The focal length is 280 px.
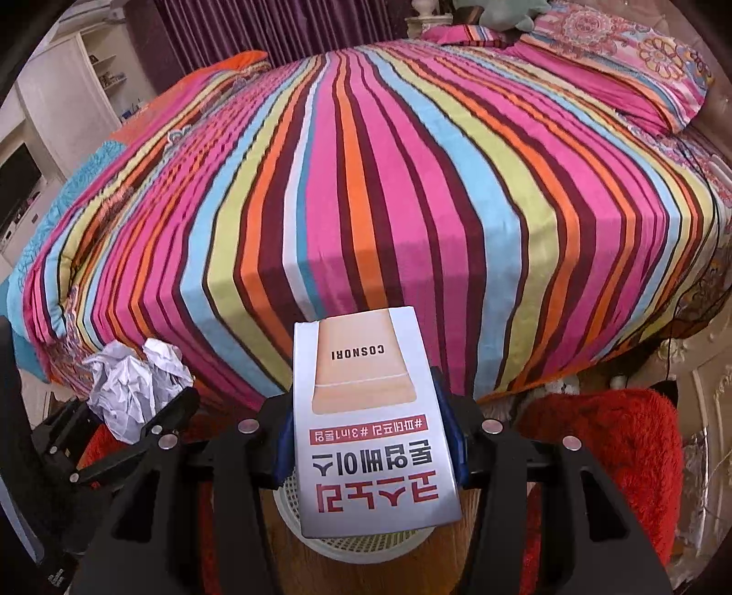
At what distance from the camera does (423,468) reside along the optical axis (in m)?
0.070

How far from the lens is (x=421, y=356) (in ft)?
0.312

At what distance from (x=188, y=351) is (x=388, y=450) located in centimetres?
29.3

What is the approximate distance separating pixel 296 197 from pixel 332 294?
98 millimetres

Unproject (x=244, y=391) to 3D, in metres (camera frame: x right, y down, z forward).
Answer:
(-0.170, 0.121, 0.337)

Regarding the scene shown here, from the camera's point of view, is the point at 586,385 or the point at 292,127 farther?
the point at 586,385

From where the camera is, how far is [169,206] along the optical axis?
0.312 meters

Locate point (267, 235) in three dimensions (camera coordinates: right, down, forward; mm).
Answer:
(-88, -57, 225)

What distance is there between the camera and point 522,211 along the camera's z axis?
18.9cm

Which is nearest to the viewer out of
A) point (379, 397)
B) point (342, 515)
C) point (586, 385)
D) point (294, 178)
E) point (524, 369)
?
point (342, 515)

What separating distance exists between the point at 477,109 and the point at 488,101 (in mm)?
47

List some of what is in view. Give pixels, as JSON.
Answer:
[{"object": "wastebasket", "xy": [366, 544]}, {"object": "red shaggy rug", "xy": [609, 457]}]

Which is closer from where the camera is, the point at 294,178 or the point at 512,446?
the point at 512,446

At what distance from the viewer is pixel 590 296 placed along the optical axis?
0.227m

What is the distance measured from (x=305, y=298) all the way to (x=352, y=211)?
0.079 m

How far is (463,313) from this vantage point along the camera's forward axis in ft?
0.773

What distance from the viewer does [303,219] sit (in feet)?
0.729

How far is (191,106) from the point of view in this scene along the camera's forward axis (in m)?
0.587
